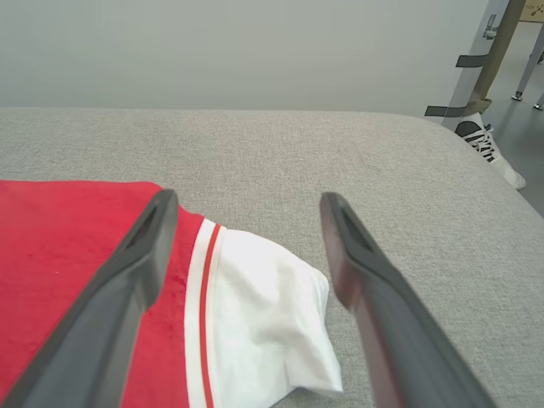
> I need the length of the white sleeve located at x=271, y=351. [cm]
Maybe 9.3 cm.
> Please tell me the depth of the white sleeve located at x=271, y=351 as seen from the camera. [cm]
Roughly 20.7 cm.
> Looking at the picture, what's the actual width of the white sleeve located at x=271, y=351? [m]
Probably around 0.066 m.
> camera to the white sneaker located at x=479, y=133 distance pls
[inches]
Close to 31.3 in.
